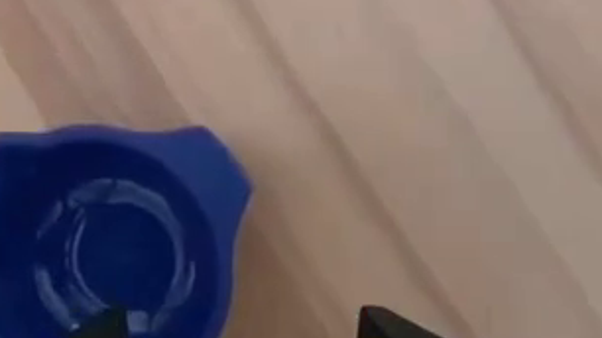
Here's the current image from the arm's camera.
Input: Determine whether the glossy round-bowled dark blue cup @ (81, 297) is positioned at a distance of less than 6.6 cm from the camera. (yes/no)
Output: no
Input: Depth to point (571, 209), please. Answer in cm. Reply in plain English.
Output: The camera depth at point (571, 209) is 13.5 cm.
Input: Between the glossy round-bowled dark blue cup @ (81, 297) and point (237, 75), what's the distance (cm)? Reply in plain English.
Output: Straight-line distance, the glossy round-bowled dark blue cup @ (81, 297) to point (237, 75): 5.9 cm.
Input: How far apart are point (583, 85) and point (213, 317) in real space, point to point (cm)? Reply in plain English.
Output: The segment joining point (583, 85) and point (213, 317) has a length of 8.4 cm.
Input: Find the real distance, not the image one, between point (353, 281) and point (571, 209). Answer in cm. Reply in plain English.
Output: The distance separating point (353, 281) and point (571, 209) is roughly 4.4 cm.
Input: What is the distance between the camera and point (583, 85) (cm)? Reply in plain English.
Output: Looking through the camera, point (583, 85) is about 13.6 cm away.
